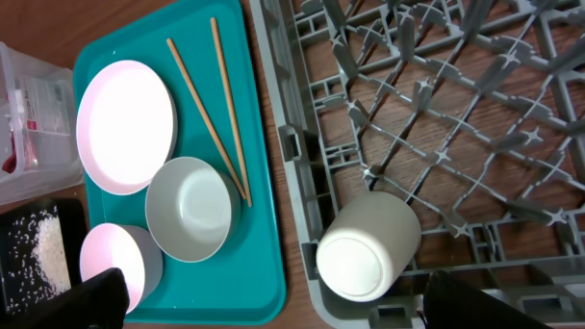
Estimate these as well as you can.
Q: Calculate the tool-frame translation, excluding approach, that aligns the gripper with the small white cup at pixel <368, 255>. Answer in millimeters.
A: 64 millimeters to the right and 69 millimeters down.
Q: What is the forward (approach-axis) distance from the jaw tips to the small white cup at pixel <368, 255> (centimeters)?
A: Roughly 9.9 centimeters.
